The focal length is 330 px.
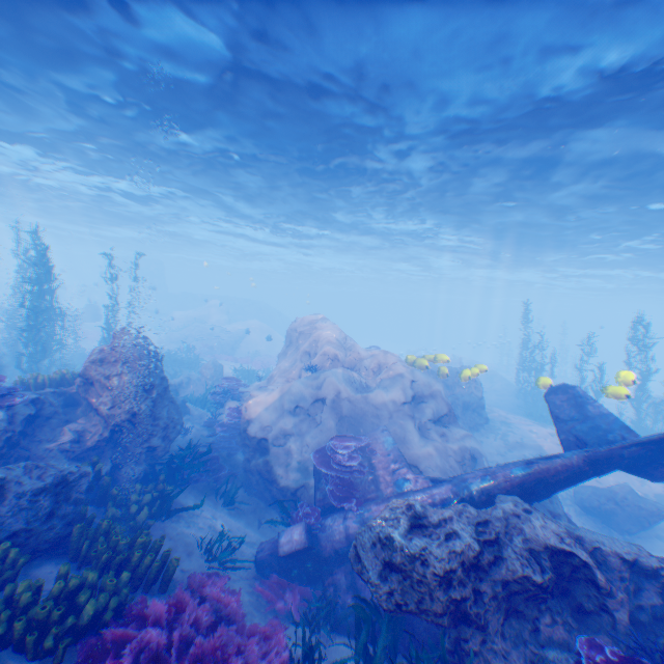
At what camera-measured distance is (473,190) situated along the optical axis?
16.9 metres

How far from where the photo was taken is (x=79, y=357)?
23203 millimetres

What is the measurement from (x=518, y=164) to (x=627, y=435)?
11.2 m

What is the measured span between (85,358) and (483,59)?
27367 mm

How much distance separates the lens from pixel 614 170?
13.5 meters

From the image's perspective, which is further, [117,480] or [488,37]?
[117,480]

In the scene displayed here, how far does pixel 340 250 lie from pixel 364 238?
7.23 meters

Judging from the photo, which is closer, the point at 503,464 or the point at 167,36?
the point at 503,464

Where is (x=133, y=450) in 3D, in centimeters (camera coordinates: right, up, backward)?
(-569, -340, -950)

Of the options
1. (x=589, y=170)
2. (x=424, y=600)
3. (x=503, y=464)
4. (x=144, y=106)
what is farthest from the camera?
(x=589, y=170)

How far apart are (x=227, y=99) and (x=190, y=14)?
3.26m

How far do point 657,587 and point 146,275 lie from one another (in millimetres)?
57518

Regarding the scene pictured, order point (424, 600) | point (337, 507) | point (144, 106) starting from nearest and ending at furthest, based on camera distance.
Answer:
point (424, 600) → point (337, 507) → point (144, 106)

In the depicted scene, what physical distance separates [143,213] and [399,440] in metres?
29.2

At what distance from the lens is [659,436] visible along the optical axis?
23.4ft

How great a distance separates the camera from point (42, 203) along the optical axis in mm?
28984

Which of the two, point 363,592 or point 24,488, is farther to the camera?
point 363,592

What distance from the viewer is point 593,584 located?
511 centimetres

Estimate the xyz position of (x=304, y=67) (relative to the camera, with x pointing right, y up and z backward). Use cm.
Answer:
(-79, 759, -954)

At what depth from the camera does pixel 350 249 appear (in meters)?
35.4

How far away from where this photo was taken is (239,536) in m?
8.80

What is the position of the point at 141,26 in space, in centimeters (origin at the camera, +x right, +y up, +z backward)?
(-495, 795, -864)

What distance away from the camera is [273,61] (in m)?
9.42
